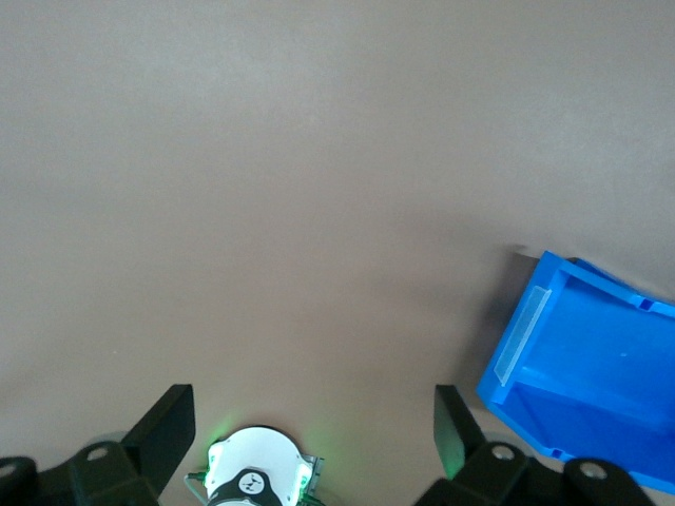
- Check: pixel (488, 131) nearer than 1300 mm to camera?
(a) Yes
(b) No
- a
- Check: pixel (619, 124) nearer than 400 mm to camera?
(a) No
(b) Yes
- a
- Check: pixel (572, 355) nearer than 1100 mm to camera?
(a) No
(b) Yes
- b
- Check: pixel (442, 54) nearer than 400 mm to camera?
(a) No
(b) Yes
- a
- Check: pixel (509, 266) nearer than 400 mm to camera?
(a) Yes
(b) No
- b
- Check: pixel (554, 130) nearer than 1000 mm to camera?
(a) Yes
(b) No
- a
